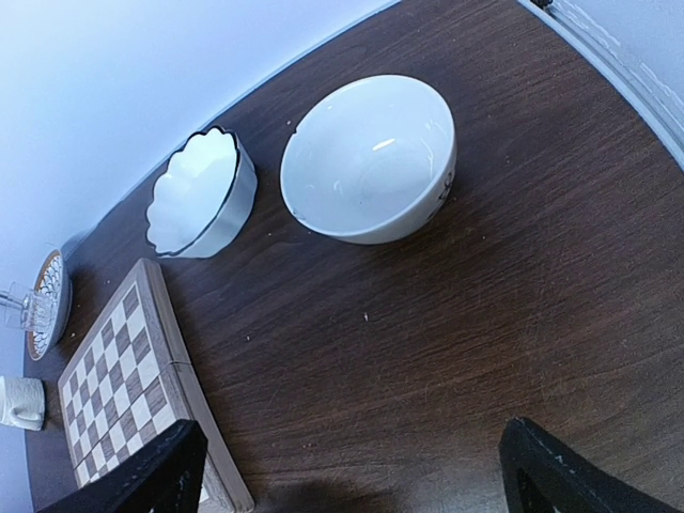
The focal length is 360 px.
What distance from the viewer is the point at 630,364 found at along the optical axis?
158 millimetres

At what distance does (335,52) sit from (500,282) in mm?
304

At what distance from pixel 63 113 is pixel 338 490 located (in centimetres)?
54.3

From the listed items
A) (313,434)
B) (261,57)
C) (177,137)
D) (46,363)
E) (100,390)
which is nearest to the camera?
(313,434)

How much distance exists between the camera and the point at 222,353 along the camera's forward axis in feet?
0.971

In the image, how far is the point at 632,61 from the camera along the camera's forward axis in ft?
0.726

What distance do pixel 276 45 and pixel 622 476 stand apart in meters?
0.523

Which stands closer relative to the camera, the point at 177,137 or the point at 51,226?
the point at 177,137

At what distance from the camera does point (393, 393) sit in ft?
0.722

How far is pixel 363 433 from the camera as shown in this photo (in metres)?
0.219

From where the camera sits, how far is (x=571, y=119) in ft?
0.717

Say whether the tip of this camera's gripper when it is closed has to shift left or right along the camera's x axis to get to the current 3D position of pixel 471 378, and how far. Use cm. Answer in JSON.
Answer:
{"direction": "right", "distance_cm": 7.3}

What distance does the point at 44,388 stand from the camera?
484 millimetres

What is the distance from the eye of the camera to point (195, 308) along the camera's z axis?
0.330 meters

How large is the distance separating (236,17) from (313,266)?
0.309 metres

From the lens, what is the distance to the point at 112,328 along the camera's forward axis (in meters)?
0.355

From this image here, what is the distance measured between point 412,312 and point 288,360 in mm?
101

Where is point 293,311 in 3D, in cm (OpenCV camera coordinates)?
(-4.2, 4.4, 27.6)

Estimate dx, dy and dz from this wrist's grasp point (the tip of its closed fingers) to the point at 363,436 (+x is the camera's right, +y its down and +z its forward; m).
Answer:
(0.009, 0.065, 0.126)

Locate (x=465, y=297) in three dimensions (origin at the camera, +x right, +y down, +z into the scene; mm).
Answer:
(74, 27, 219)

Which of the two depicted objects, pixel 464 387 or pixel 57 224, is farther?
pixel 57 224

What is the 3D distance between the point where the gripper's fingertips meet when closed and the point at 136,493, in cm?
5.9

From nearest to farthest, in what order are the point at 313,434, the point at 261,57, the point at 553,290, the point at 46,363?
the point at 553,290
the point at 313,434
the point at 261,57
the point at 46,363

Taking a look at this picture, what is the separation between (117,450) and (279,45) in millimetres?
505

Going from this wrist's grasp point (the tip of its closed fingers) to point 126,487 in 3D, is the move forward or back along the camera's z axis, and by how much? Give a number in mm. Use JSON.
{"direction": "back", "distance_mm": 36}

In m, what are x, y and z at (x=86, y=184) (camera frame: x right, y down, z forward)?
(-0.426, -0.114, 0.479)
